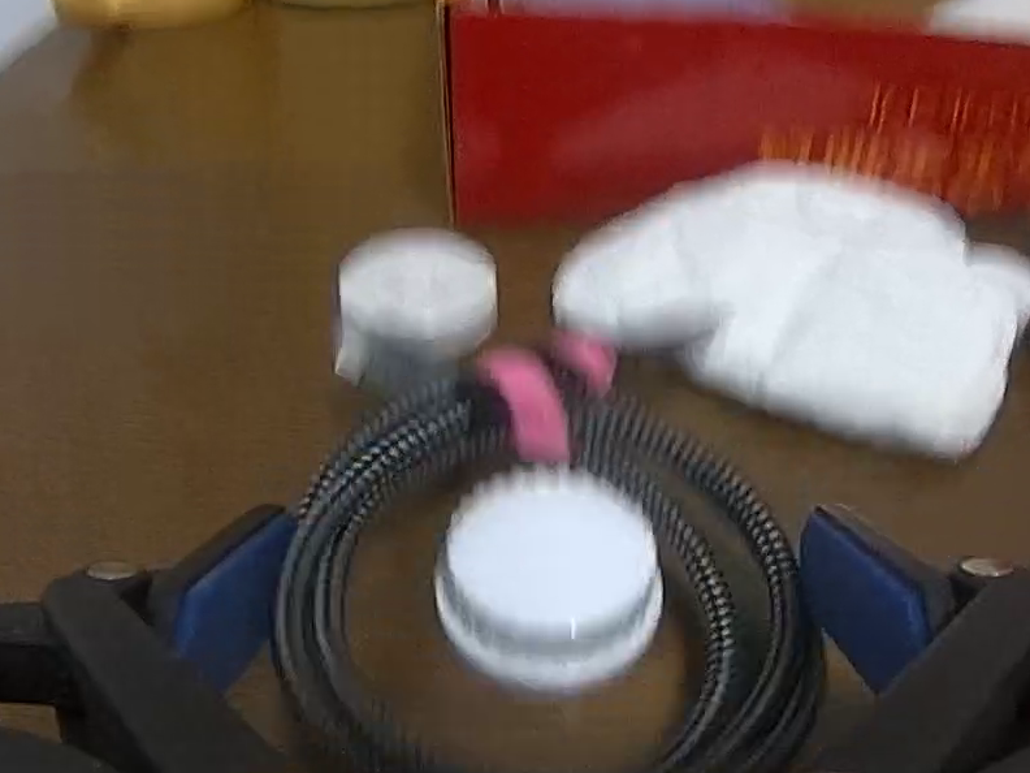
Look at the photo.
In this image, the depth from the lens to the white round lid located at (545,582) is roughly 15.8 cm.
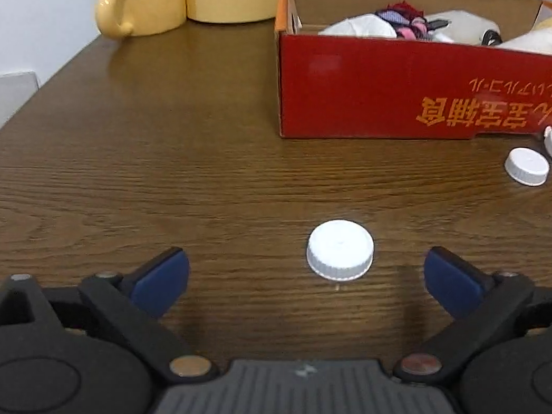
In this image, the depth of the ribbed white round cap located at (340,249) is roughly 16.9 cm.
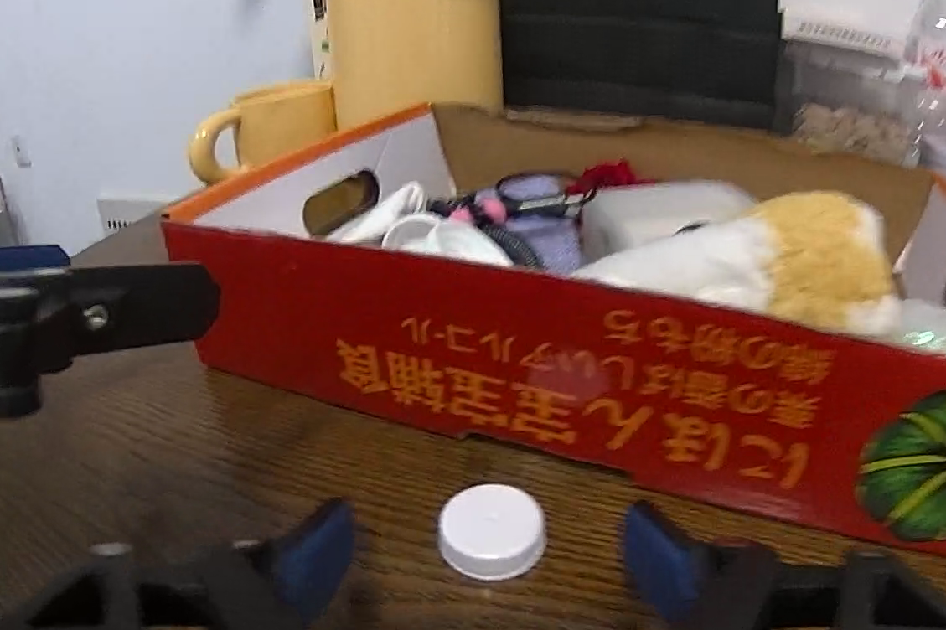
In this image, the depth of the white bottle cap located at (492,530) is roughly 16.7 cm.
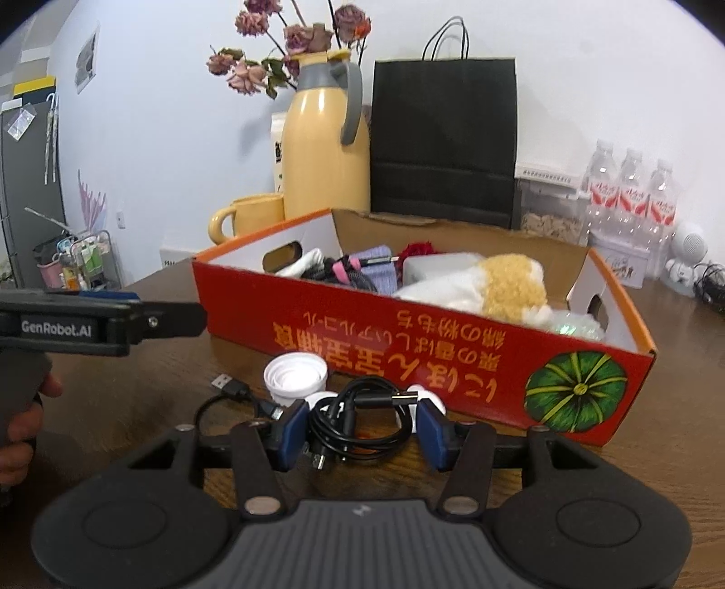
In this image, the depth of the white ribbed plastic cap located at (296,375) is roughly 21.2 cm.
